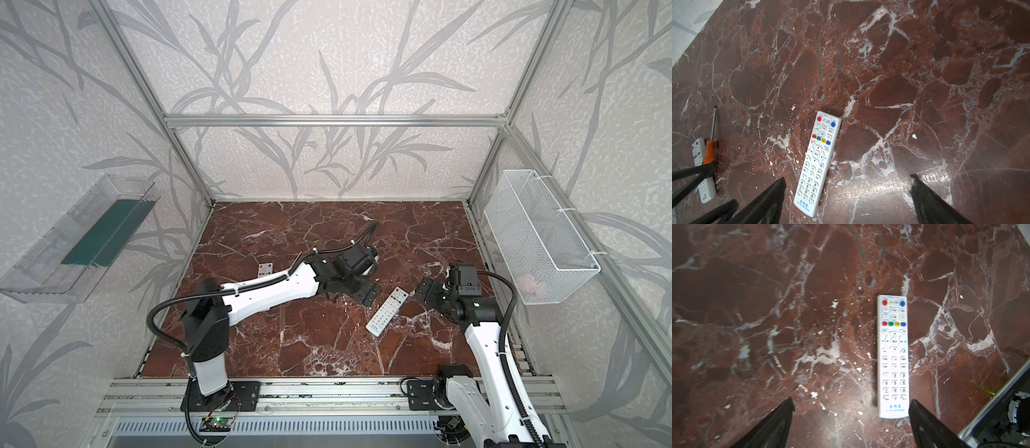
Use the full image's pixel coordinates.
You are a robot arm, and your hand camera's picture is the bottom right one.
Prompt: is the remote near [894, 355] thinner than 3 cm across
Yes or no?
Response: No.

